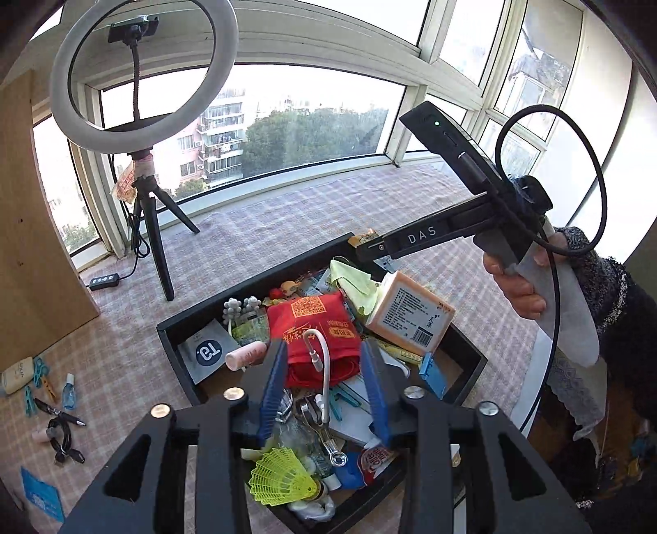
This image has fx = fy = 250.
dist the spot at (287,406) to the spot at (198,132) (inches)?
19.2 inches

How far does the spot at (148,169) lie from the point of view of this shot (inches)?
9.8 inches

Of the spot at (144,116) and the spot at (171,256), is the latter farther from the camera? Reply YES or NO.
YES

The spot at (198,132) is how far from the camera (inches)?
15.2 inches

